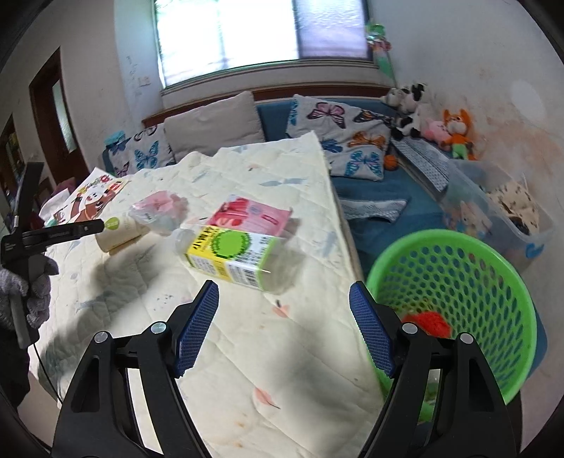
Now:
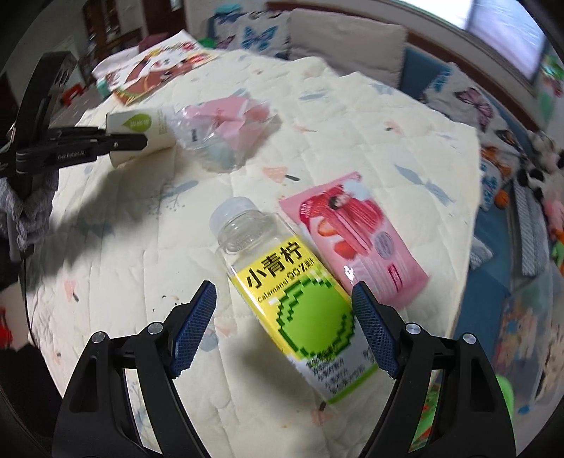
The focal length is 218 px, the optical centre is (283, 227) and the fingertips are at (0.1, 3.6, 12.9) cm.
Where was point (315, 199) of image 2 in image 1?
[215, 214]
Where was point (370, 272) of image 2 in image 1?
[252, 222]
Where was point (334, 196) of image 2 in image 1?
[222, 207]
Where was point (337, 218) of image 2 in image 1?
[227, 214]
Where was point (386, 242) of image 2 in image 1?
[255, 208]
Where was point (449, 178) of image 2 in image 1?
[300, 169]
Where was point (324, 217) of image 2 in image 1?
[221, 217]
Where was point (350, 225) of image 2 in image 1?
[234, 212]
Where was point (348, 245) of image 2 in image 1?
[237, 219]
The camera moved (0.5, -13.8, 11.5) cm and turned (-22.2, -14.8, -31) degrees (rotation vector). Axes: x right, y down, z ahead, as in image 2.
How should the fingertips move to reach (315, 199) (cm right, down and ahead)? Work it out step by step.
In image 1: (215, 214)
Lens distortion: small
With the camera's turn undone = (215, 214) rotated by (22.2, 14.8, 31) degrees = (308, 106)
Disparity in y = 106 − 199 = -93 px
Pixels from centre = 106 − 227 = -121 px
Depth = (focal length × move down − pixels from centre × move ahead) ÷ disparity = (218 × (-13.8) − (-121) × 11.5) ÷ (-93) = (-3008.4 − (-1391.5)) ÷ (-93) = -1616.9 ÷ (-93) = 17.4 cm
Right of the camera = (x − centre x) × depth ÷ focal length = (315 − 283) × 17.4 ÷ 218 = 2.6 cm
Down from the camera = (y − centre y) × depth ÷ focal length = (199 − 227) × 17.4 ÷ 218 = -2.2 cm
From the fingertips = (right, down, depth) − fingertips = (2.6, -2.2, 17.4) − (0.1, 3.6, 12.9) = (2.5, -5.8, 4.5) cm
Between the fingers? no
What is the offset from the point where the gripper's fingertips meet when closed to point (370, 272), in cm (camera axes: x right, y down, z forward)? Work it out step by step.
In image 1: (252, 222)
Lens distortion: small
With the camera's turn undone = (252, 222) rotated by (22.2, 14.8, 31) degrees = (338, 135)
Disparity in y = 135 − 272 = -137 px
Pixels from centre = 135 − 227 = -92 px
Depth = (focal length × move down − pixels from centre × move ahead) ÷ disparity = (218 × (-13.8) − (-92) × 11.5) ÷ (-137) = (-3008.4 − (-1058)) ÷ (-137) = -1950.4 ÷ (-137) = 14.2 cm
Right of the camera ≈ 6.1 cm
Down from the camera ≈ 3.2 cm
From the fingertips = (right, down, depth) − fingertips = (6.1, 3.2, 14.2) − (0.1, 3.6, 12.9) = (6.0, -0.4, 1.3) cm
Between the fingers? no
